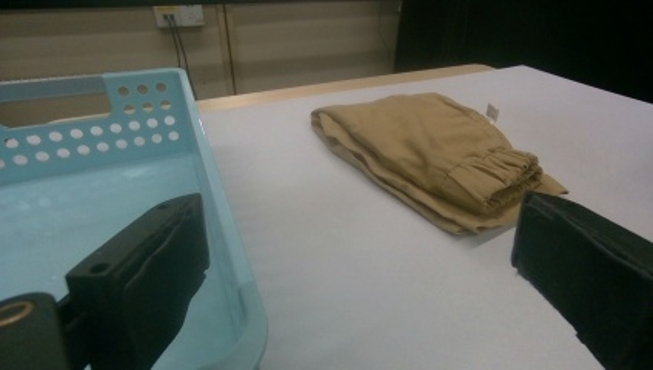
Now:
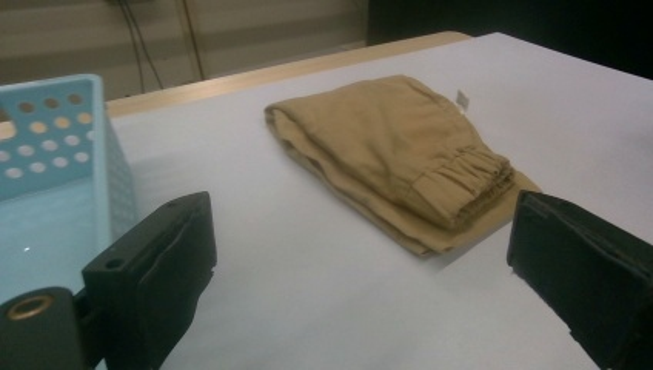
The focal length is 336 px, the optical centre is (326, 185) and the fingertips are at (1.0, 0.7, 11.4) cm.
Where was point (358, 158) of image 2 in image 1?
[397, 153]
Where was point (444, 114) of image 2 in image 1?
[475, 124]
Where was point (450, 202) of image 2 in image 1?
[484, 188]
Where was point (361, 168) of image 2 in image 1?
[400, 161]
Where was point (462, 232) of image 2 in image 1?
[494, 218]
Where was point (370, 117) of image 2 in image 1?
[408, 121]
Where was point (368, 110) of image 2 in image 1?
[406, 115]
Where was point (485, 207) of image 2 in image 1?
[514, 200]
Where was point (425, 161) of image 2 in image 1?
[459, 158]
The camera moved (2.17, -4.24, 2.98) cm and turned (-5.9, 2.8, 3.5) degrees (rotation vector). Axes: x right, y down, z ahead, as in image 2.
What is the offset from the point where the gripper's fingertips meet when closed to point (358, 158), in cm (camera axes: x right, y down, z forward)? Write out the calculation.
In image 1: (397, 153)
Lens distortion: small
Corrected for the turn = (397, 153) rotated by (5.9, -2.8, -3.5) degrees = (378, 114)
Shift in y = 114 - 158 = -44 px
Pixels from centre = 114 - 185 = -71 px
Depth = (focal length * move down - pixels from centre * move ahead) / shift = (336 * (-4.24) - (-71) * 2.98) / (-44) = (-1424.64 - (-211.58)) / (-44) = -1213.06 / (-44) = 27.6 cm
Right of the camera = (x - centre x) * depth / focal length = (358 - 326) * 27.6 / 336 = 2.6 cm
Down from the camera = (y - centre y) * depth / focal length = (158 - 185) * 27.6 / 336 = -2.2 cm
Offset = (right, down, depth) - fingertips = (2.6, -2.2, 27.6) - (1.0, 0.7, 11.4) = (1.6, -2.9, 16.2) cm
Would closing now pinch that exact spot? no
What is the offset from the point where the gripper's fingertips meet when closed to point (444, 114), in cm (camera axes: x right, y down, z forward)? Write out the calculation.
In image 1: (475, 124)
Lens distortion: small
Corrected for the turn = (475, 124) rotated by (5.9, -2.8, -3.5) degrees = (454, 80)
Shift in y = 80 - 114 = -34 px
Pixels from centre = 80 - 185 = -105 px
Depth = (focal length * move down - pixels from centre * move ahead) / shift = (336 * (-4.24) - (-105) * 2.98) / (-34) = (-1424.64 - (-312.9)) / (-34) = -1111.74 / (-34) = 32.7 cm
Right of the camera = (x - centre x) * depth / focal length = (444 - 326) * 32.7 / 336 = 11.5 cm
Down from the camera = (y - centre y) * depth / focal length = (114 - 185) * 32.7 / 336 = -6.9 cm
Offset = (right, down, depth) - fingertips = (11.5, -6.9, 32.7) - (1.0, 0.7, 11.4) = (10.5, -7.6, 21.3) cm
Would closing now pinch that exact spot? no
